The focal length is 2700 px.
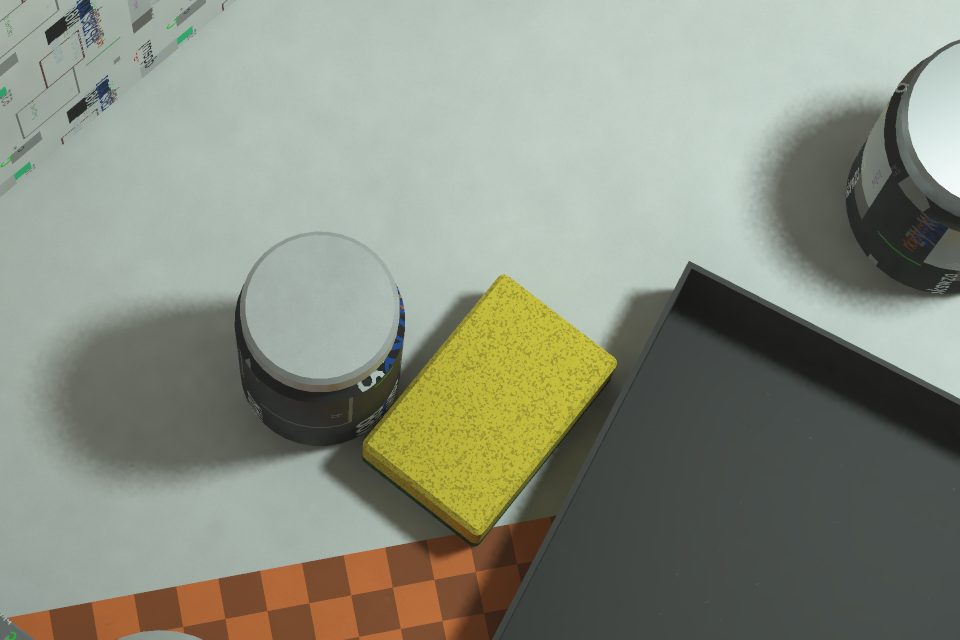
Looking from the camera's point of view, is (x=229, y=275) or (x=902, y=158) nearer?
(x=902, y=158)

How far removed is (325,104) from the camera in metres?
1.13

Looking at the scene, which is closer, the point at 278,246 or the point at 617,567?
the point at 278,246

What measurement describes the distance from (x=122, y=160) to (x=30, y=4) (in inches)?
5.98

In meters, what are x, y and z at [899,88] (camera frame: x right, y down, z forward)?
(0.163, -0.090, 1.051)

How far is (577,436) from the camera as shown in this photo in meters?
1.10

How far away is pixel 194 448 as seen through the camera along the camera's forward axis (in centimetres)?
108.6

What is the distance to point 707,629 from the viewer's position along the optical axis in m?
1.07

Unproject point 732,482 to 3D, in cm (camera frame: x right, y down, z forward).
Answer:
(10.2, 6.6, 109.1)

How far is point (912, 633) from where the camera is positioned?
1.08 meters

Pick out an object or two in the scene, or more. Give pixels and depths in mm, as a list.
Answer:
- jar (320, 338): 999 mm

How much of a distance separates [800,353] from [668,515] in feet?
0.29

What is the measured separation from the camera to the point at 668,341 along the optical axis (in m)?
1.10

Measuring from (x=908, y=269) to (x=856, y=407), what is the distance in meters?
0.06

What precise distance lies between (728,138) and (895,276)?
0.09 metres

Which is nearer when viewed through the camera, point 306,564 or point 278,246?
point 278,246

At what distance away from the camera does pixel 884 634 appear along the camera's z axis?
1.08 m

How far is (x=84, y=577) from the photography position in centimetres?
107.0
